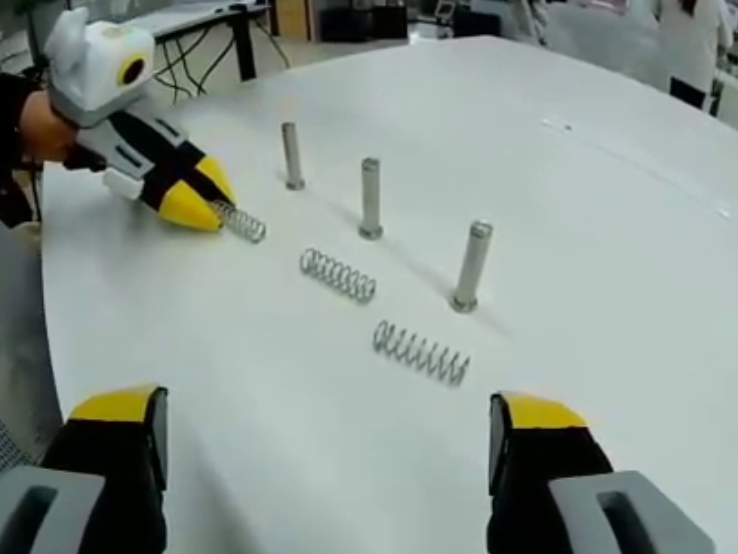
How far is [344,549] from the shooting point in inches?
5.16

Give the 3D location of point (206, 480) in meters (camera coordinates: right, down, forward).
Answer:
(-0.070, 0.096, 0.148)

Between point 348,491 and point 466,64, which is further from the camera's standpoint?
point 466,64

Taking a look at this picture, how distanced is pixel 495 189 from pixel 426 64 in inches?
18.68

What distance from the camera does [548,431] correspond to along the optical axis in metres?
0.077

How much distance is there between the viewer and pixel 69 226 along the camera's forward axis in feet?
0.936

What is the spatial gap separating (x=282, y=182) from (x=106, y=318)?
0.194m

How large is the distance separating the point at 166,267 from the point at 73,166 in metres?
0.137

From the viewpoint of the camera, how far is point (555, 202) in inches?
12.27

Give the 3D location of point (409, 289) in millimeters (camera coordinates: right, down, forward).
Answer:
(25, 8, 239)

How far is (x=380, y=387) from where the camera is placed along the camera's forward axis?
190 mm

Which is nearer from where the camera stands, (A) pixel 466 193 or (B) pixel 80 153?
(B) pixel 80 153

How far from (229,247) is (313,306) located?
86 mm

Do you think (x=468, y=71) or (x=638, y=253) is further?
(x=468, y=71)

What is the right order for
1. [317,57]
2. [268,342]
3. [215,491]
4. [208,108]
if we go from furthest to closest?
[317,57] → [208,108] → [268,342] → [215,491]

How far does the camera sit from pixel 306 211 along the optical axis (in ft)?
0.983

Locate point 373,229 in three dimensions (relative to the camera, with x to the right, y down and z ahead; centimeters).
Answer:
(0.3, -3.3, 27.2)

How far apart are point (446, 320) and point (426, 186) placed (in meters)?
0.148

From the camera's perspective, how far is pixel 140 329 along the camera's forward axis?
208 millimetres

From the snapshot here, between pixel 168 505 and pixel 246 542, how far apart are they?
0.131ft

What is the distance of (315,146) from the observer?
0.388 m

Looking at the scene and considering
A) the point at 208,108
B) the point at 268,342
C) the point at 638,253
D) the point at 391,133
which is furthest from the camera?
the point at 208,108

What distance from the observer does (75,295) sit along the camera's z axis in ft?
0.738
